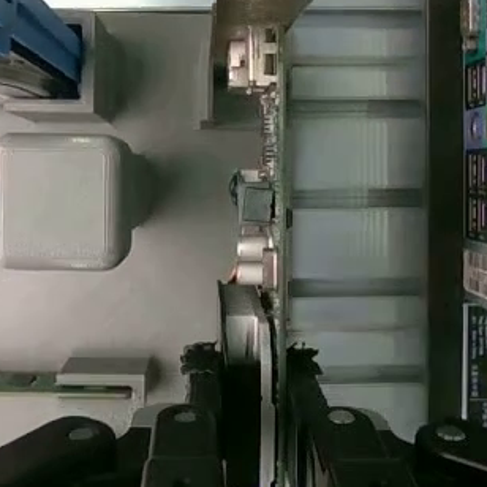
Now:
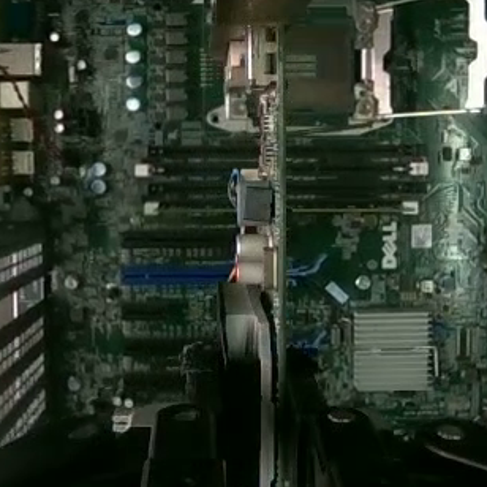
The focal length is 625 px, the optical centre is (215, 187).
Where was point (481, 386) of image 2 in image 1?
out of view
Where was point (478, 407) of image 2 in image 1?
out of view
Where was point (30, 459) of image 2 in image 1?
on the gripper
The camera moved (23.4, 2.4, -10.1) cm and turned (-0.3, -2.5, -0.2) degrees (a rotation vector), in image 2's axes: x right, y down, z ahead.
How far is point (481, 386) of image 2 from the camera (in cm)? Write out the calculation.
In image 1: out of view, so can't triangulate
Estimated depth ≈ 34.9 cm
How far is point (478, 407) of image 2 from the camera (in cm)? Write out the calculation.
In image 1: out of view, so can't triangulate
Estimated depth ≈ 34.9 cm
